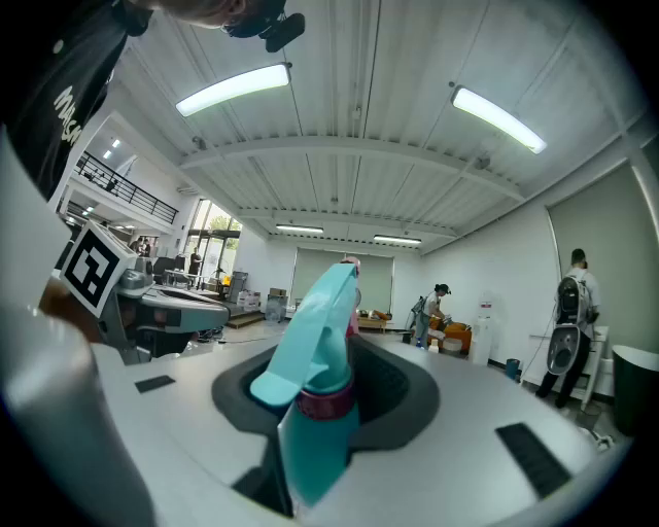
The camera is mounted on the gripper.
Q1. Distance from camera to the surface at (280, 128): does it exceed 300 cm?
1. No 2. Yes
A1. 1. No

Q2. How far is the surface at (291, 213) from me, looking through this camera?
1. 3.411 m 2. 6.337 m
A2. 1. 3.411 m

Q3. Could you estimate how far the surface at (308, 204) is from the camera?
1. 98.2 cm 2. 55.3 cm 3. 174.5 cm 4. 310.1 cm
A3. 4. 310.1 cm

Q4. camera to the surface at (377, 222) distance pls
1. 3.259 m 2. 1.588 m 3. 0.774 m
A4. 1. 3.259 m

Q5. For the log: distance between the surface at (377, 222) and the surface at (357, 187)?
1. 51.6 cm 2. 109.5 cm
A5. 2. 109.5 cm

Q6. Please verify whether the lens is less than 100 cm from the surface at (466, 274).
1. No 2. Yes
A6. 1. No

